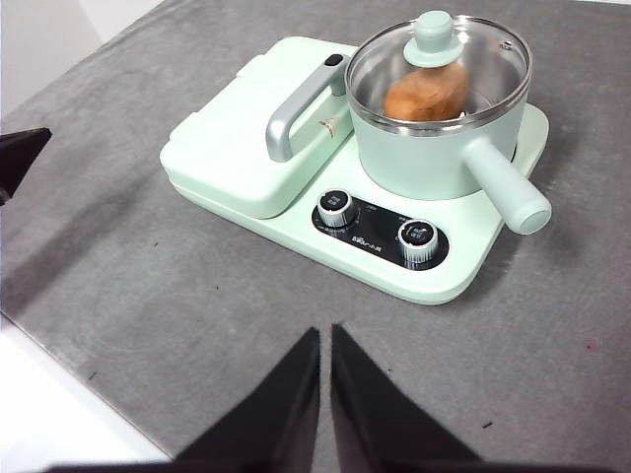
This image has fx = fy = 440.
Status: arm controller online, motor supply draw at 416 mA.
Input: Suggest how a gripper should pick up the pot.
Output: By its long side handle, keeping it level.
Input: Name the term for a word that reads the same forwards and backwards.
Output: A palindrome.
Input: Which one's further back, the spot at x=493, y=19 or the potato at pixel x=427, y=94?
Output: Of the two, the spot at x=493, y=19 and the potato at pixel x=427, y=94, the farther is the spot at x=493, y=19.
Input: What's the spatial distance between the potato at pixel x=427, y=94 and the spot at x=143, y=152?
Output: A string stretched from the potato at pixel x=427, y=94 to the spot at x=143, y=152 would measure 43.0 cm.
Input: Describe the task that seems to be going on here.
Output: Someone seems to be cooking, or pretending to cook, a brown food item in a lidded pot.
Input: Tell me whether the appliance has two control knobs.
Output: Yes, it has two.
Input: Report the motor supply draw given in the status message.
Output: The motor supply draw is 416 mA.
